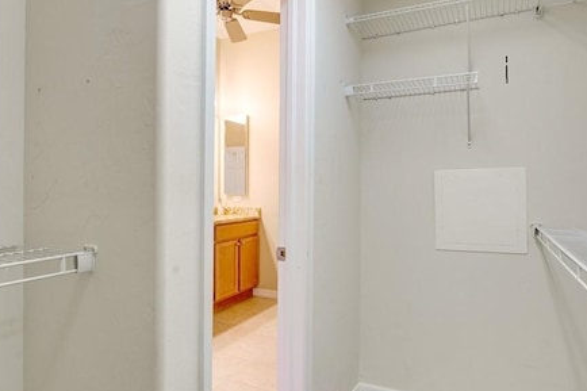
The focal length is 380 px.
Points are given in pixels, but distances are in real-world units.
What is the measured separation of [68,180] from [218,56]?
3703mm

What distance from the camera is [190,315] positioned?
941mm

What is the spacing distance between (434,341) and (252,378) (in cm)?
114

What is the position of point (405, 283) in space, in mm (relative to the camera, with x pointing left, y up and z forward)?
(-636, -503, 2220)

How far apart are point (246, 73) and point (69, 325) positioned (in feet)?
12.3

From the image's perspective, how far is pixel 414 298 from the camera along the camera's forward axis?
220 centimetres

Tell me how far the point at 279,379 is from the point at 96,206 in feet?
3.75

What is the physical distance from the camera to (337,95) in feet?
6.38

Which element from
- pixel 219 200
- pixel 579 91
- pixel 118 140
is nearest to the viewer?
pixel 118 140

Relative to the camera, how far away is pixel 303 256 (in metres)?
1.64

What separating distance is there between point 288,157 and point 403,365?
143cm

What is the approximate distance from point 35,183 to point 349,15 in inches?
68.9

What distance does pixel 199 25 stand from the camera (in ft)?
3.13

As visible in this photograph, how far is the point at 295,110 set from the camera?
163 centimetres

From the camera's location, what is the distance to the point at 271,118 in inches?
165

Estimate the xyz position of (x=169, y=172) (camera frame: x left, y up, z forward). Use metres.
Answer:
(0.29, 0.05, 0.87)

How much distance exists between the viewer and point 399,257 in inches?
87.9

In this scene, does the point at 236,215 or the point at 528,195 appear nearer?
the point at 528,195

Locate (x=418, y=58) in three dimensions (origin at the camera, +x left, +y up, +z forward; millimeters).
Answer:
(-701, 770, 2164)

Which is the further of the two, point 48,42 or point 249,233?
point 249,233

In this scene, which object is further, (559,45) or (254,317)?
(254,317)

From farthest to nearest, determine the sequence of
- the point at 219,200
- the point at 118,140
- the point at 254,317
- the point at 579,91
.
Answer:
the point at 219,200 > the point at 254,317 > the point at 579,91 > the point at 118,140

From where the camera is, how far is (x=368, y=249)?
2308mm
